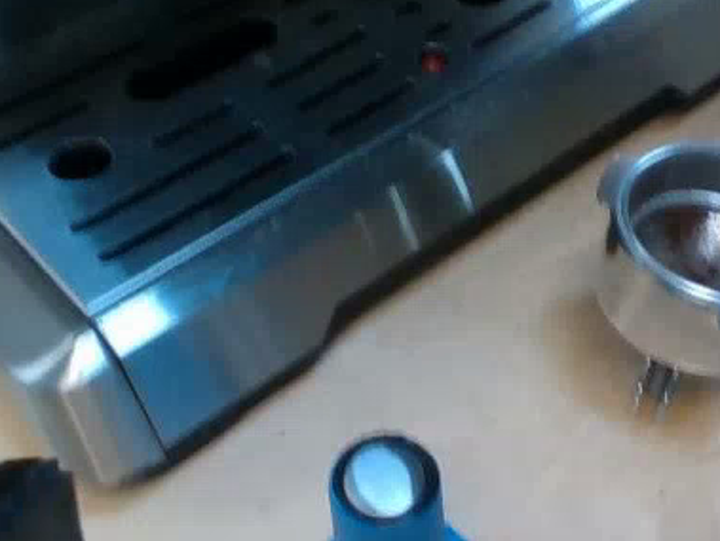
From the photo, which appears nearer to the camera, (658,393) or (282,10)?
(658,393)

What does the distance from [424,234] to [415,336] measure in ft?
0.113

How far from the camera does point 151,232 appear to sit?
329 mm

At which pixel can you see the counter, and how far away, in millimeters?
(540, 414), 344 millimeters

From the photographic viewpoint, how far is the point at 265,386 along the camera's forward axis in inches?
14.10

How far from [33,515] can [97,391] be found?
7.95 inches

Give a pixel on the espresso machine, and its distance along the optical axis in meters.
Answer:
[350, 111], 0.359 meters

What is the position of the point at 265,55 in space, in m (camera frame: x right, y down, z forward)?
(-0.031, -0.071, 0.380)

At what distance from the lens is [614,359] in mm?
356

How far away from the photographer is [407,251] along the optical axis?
13.99 inches

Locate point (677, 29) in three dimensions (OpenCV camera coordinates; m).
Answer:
(0.109, -0.083, 0.394)

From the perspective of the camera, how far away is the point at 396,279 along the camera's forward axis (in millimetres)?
385

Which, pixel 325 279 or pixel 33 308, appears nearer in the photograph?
pixel 33 308

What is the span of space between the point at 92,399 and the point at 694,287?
0.158 metres

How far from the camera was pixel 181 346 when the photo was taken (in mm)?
314

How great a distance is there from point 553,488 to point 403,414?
1.98 inches

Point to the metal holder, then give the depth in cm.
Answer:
(715, 253), 32.4 cm

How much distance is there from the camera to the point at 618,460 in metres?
0.332

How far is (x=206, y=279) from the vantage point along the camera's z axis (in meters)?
0.318

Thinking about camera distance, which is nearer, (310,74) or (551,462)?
(551,462)
